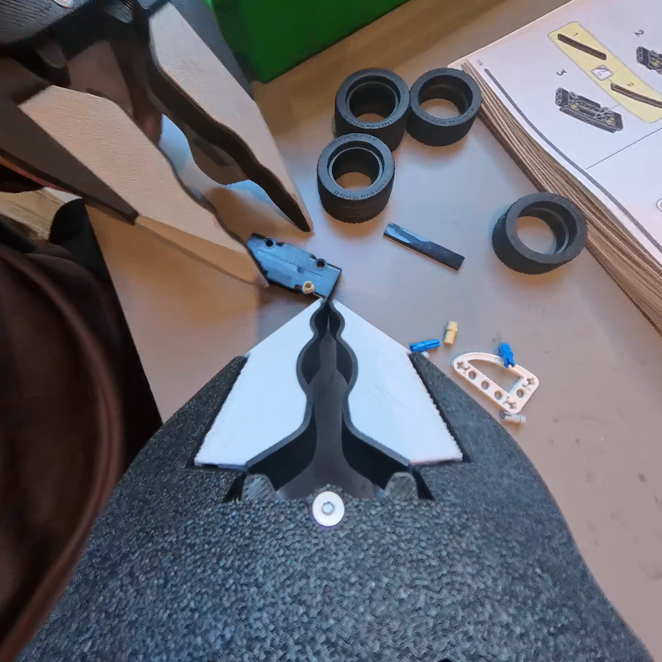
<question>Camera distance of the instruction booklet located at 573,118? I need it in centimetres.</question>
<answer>Depth: 16 centimetres.</answer>
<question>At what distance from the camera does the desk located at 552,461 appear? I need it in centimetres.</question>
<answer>Somewhere near 14 centimetres.</answer>
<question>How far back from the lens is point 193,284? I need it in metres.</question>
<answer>Close to 0.17 metres.</answer>
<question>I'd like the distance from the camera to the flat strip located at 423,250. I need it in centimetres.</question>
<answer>I'd say 16 centimetres.</answer>
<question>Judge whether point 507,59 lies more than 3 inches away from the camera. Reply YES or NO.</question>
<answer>YES</answer>
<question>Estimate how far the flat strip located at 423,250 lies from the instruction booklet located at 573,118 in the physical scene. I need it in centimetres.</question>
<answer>Best guess: 11 centimetres.</answer>
